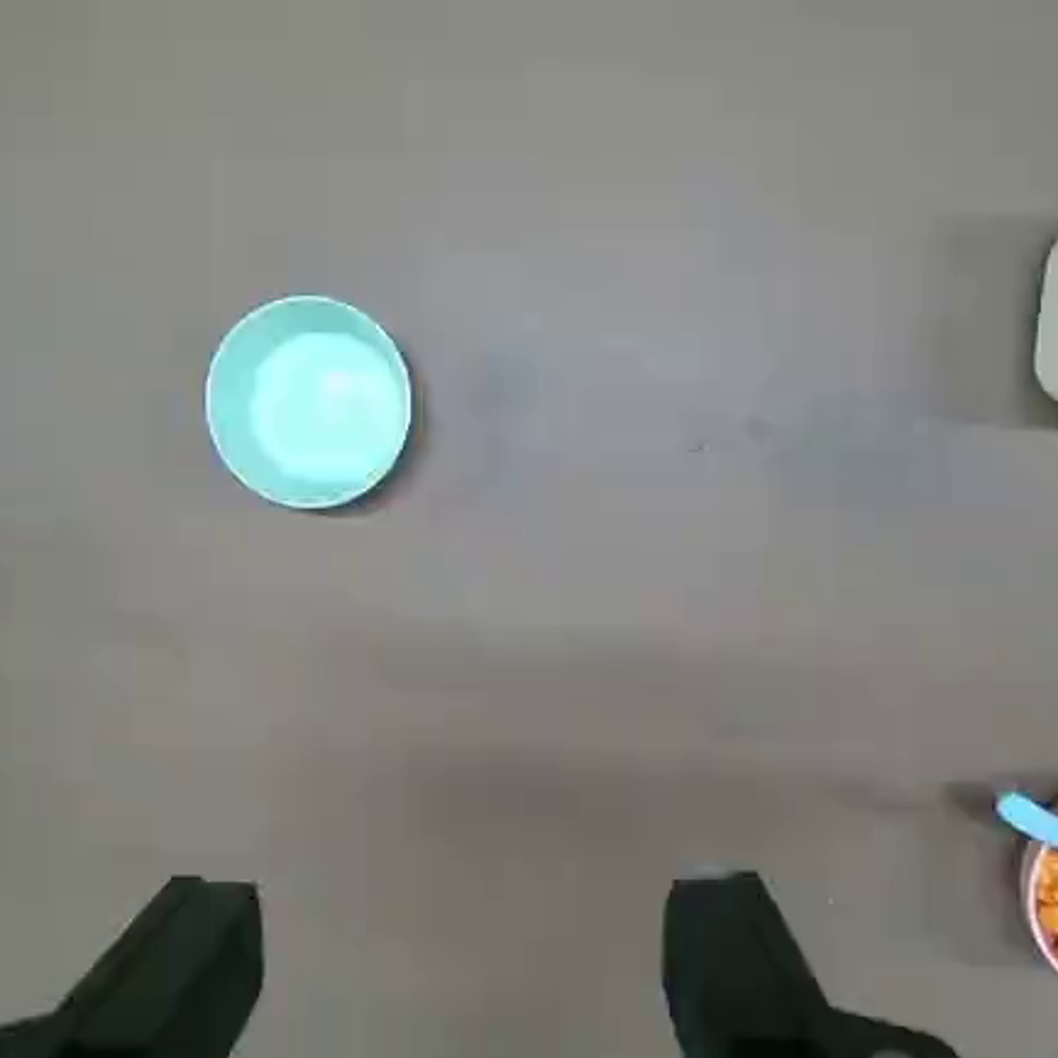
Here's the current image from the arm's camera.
camera range to the green bowl at x=309, y=379: 58.0 centimetres
breadth of the green bowl at x=309, y=379: 11.9 centimetres
Euclidean distance the blue spoon at x=1020, y=812 to the green bowl at x=309, y=379: 48.2 centimetres
